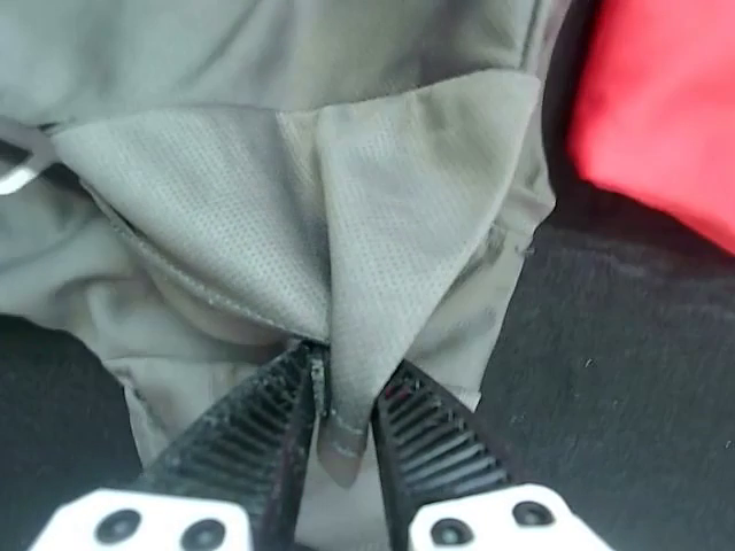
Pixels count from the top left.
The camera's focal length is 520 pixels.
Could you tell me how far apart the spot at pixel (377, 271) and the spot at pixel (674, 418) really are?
About 16.6 cm
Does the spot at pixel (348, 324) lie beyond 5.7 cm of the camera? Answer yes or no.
Yes
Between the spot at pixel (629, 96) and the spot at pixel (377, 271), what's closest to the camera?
The spot at pixel (377, 271)
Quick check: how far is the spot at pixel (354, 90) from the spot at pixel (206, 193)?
About 5.6 cm
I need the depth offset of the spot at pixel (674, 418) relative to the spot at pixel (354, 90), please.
About 5.7 cm
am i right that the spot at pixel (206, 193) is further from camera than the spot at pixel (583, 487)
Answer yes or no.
No
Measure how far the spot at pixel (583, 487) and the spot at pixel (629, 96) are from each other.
About 15.8 cm
